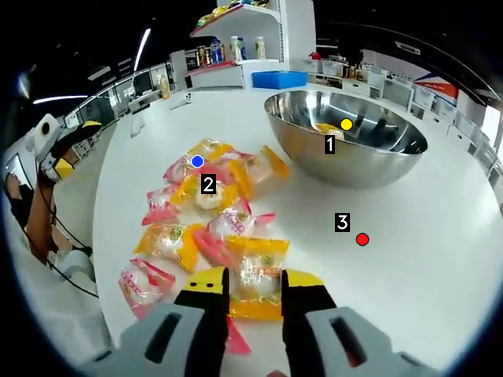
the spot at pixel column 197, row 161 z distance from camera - 22.1 cm.
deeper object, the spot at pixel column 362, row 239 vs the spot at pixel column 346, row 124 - The spot at pixel column 346, row 124.
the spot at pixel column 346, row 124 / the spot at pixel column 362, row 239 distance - 16.6 cm.
